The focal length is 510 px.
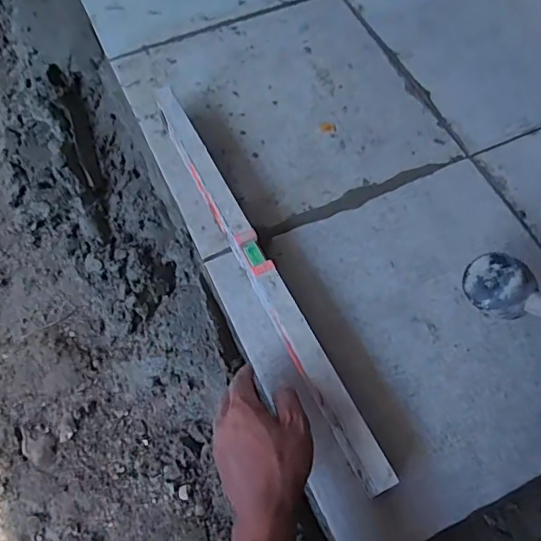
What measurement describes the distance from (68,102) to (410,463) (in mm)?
746

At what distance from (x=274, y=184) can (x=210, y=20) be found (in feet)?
1.176

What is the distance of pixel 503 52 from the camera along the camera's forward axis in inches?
31.44

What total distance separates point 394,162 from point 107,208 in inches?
15.99

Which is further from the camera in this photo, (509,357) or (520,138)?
(520,138)

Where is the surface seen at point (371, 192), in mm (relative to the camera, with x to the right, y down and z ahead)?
(138, -103, 696)

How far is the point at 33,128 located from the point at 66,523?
0.557 meters

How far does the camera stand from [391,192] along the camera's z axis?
69.5cm

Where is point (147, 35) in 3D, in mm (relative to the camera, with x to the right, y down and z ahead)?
(-197, -372, 878)

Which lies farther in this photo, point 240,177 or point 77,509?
point 240,177

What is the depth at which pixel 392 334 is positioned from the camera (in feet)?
1.920

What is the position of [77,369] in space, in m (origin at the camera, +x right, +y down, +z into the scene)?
(-0.239, 0.126, 0.633)

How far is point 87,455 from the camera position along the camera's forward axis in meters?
0.581

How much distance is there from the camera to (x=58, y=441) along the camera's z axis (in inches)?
23.06

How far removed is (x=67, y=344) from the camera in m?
0.652

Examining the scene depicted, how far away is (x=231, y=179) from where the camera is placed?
27.99 inches

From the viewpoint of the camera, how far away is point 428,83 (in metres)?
0.787

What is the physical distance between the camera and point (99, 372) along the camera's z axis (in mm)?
635

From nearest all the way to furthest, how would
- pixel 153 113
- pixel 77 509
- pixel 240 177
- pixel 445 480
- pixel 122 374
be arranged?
pixel 445 480, pixel 77 509, pixel 122 374, pixel 240 177, pixel 153 113

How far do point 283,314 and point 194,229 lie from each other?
20.4 centimetres

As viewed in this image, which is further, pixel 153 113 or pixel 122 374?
pixel 153 113

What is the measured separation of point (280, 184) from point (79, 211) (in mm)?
283

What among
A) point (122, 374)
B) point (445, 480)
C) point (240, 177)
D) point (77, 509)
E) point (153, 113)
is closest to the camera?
point (445, 480)
